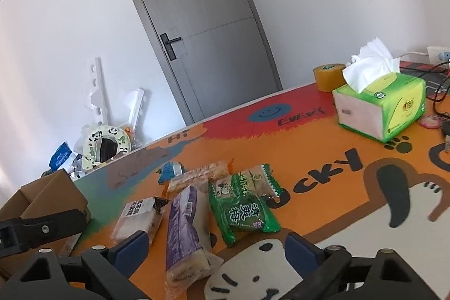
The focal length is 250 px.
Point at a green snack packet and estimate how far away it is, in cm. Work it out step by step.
Pixel: (237, 208)
Edge pixels: (216, 218), (263, 200)
Size in the image = sqrt((263 - 216)^2 + (218 - 200)^2) = 50 px
Actual size: about 4.9 cm
Depth = focal length * actual size / size in the image = 250 * 4.9 / 50 = 24.5 cm
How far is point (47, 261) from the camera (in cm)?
7.2
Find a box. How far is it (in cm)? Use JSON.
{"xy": [378, 113], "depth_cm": 25.4}
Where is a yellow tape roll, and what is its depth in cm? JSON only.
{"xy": [328, 78], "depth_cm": 48.1}
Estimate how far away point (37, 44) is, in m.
1.480
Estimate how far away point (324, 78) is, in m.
0.490
